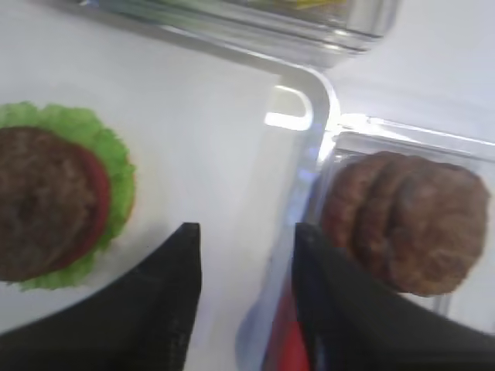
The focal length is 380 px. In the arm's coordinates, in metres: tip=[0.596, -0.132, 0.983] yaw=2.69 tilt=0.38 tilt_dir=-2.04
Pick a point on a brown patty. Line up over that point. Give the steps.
Brown patty: at (47, 199)
Spot straight below the gripper: (245, 208)
Error right in the picture ≈ -0.117 m
Error up in the picture ≈ 0.009 m
Picture right, in the arm's axes = (cos(yaw), sin(yaw)) = (cos(2.69), sin(2.69)) = (-0.900, 0.436)
Picture up, in the arm's axes = (-sin(yaw), cos(yaw)) = (-0.436, -0.900)
Move = error right × picture right + error up × picture up = -0.117 × (-0.900, 0.436) + 0.009 × (-0.436, -0.900) = (0.101, -0.059) m
New position = tip + move = (0.596, -0.132) + (0.101, -0.059) = (0.697, -0.191) m
Distance to move = √(0.101² + (-0.059)²) = 0.117 m
Already lined up (within 0.02 m)? 0.117 ≥ 0.02, so no
